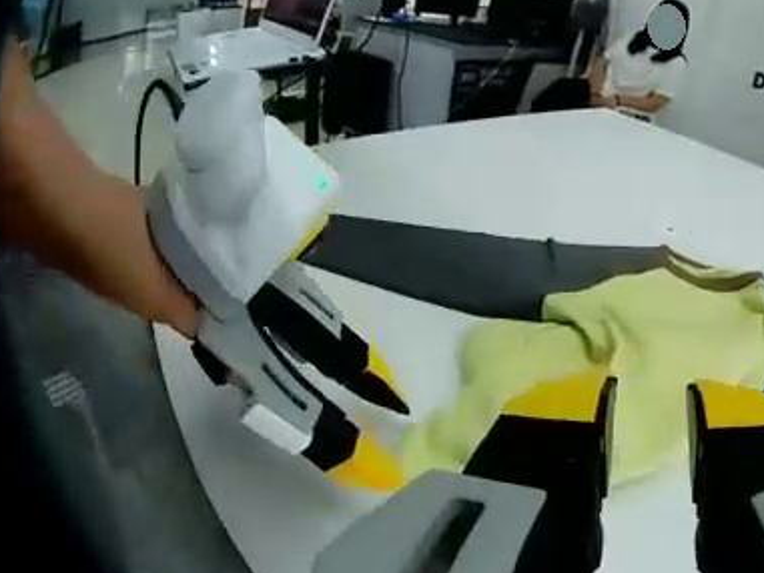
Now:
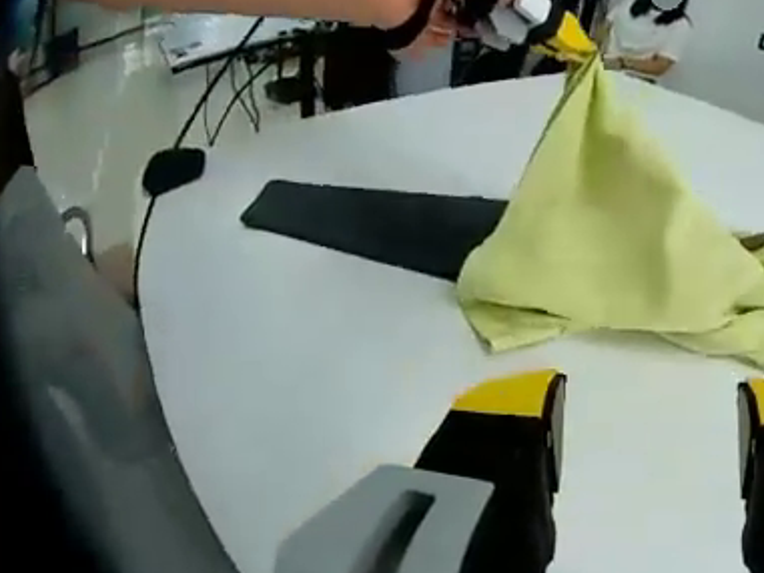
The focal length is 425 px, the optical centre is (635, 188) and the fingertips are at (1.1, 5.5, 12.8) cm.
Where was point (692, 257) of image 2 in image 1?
[681, 292]
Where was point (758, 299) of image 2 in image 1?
[745, 333]
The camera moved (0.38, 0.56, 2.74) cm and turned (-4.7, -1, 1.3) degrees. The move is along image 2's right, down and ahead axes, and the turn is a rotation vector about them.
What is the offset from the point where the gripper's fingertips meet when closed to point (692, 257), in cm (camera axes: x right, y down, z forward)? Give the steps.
In image 1: (681, 292)
Lens distortion: small
Corrected for the turn = (681, 292) rotated by (4.7, 1, -1.3) degrees = (690, 255)
Disparity in x = 690 - 692 = -2 px, too small to triangulate
Estimated depth ≈ 31.0 cm
Right of the camera = (x - centre x) × depth / focal length = (692 - 635) × 31.0 / 425 = 4.2 cm
Down from the camera = (y - centre y) × depth / focal length = (257 - 188) × 31.0 / 425 = 5.0 cm
Offset = (right, down, depth) - fingertips = (4.2, 5.0, 31.0) - (1.1, 5.5, 12.8) = (3.1, -0.5, 18.2) cm
Between the fingers? no
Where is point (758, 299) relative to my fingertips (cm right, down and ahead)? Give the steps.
In image 1: (745, 333)
Lens distortion: small
Corrected for the turn = (745, 333) rotated by (4.7, 1, -1.3) degrees = (753, 293)
Disparity in y = 293 - 299 = -6 px, too small to triangulate
Estimated depth ≈ 34.4 cm
Right of the camera ≈ 10.6 cm
Down from the camera ≈ 9.5 cm
Offset = (right, down, depth) - fingertips = (10.6, 9.5, 34.4) - (1.1, 5.5, 12.8) = (9.5, 4.0, 21.6) cm
Between the fingers? no
